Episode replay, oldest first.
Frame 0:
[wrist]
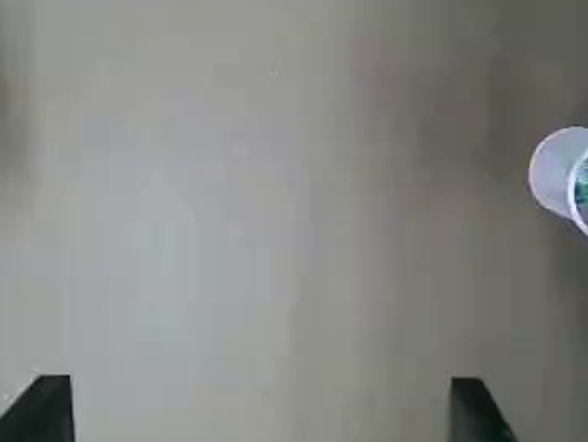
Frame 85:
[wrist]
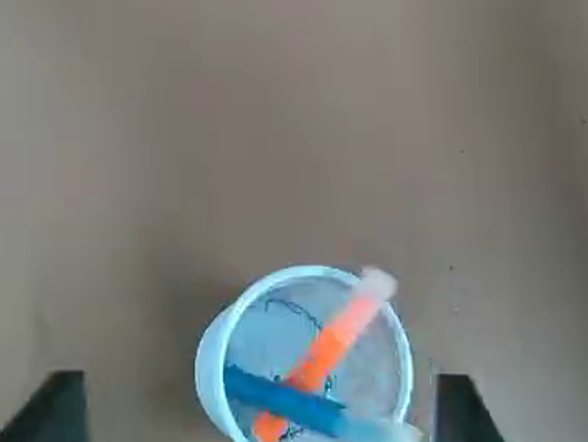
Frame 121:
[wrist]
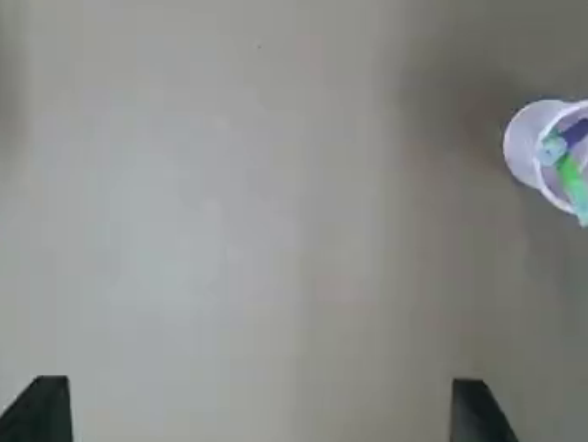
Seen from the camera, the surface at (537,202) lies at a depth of 600 mm.
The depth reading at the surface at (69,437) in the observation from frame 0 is 148 mm.
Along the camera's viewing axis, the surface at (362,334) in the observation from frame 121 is 634 mm out.
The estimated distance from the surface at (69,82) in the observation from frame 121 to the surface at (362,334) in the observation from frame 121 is 362 mm.
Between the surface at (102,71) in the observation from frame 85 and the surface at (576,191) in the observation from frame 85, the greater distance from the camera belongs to the surface at (576,191) in the observation from frame 85.
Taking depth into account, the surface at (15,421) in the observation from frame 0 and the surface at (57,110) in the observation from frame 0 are 493 mm apart.
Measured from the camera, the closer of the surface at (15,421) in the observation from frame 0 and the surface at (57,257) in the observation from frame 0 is the surface at (15,421) in the observation from frame 0.
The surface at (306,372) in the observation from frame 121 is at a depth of 644 mm.
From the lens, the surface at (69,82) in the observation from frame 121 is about 583 mm away.
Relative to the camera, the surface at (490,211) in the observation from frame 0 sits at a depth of 593 mm.
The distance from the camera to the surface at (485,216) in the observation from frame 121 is 604 mm.
